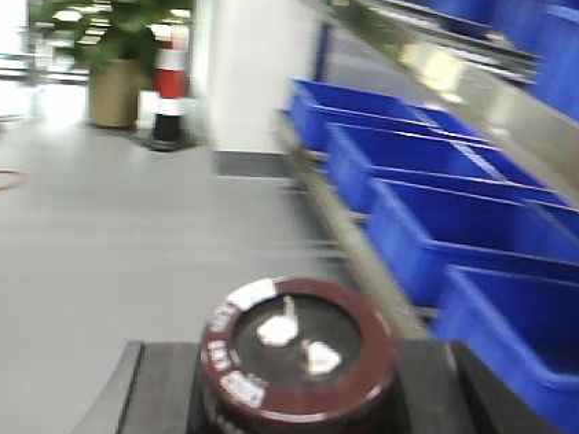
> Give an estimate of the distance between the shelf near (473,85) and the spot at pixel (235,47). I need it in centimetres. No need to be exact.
144 centimetres
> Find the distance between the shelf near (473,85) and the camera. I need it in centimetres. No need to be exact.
120 centimetres
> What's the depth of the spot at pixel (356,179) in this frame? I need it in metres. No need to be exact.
1.82 metres
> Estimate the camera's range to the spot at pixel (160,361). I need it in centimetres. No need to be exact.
12 centimetres
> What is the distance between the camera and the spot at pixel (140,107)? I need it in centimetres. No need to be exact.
302 centimetres
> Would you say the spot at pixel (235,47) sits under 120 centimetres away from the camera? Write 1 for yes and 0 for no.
0
